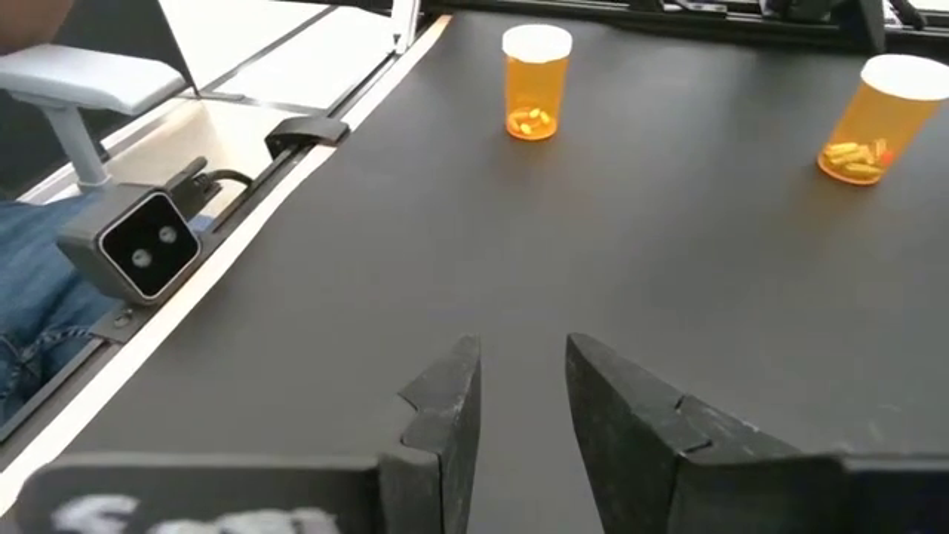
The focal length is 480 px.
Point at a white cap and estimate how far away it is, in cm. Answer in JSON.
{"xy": [536, 43], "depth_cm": 31.6}
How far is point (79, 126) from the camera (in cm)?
66.4
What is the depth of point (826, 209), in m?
0.29
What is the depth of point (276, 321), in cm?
24.3
